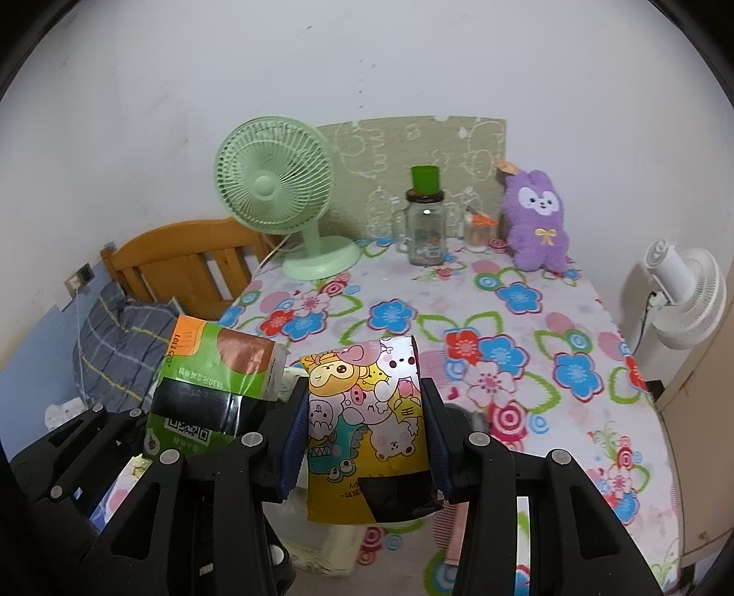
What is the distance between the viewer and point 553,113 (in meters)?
0.381

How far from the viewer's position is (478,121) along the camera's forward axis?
0.449 metres

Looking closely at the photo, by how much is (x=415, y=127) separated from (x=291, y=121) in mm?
281

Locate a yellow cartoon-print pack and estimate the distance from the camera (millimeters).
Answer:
[363,440], 93 millimeters

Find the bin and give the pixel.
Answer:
[321, 541]

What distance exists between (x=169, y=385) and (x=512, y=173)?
63.3 centimetres

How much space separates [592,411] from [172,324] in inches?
43.21

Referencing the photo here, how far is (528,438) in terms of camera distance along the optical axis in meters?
0.242

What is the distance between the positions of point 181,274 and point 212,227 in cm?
27.4

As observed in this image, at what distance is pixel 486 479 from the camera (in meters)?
0.058

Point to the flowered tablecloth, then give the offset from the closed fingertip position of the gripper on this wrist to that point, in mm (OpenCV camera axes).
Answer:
[528, 344], offset (225, 5, 214)

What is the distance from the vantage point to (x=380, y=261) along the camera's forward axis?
572 millimetres

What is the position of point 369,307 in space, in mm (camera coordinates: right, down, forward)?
(7, -11, 457)

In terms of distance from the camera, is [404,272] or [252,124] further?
[404,272]

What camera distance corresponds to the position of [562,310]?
0.383 metres

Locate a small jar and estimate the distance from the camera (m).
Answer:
[477, 229], 0.521 m

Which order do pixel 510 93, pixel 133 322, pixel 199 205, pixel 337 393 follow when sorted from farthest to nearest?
1. pixel 133 322
2. pixel 199 205
3. pixel 510 93
4. pixel 337 393

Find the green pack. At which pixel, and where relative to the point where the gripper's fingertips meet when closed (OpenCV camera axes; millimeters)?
(207, 385), offset (-66, -7, -28)

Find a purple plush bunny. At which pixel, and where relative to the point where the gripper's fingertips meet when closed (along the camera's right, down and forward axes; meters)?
(537, 225), offset (0.325, -0.205, 0.315)

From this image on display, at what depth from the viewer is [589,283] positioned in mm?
426

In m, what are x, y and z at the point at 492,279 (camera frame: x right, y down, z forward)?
(0.230, -0.062, 0.470)

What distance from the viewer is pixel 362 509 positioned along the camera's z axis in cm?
8.0

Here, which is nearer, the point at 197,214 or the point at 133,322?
the point at 197,214
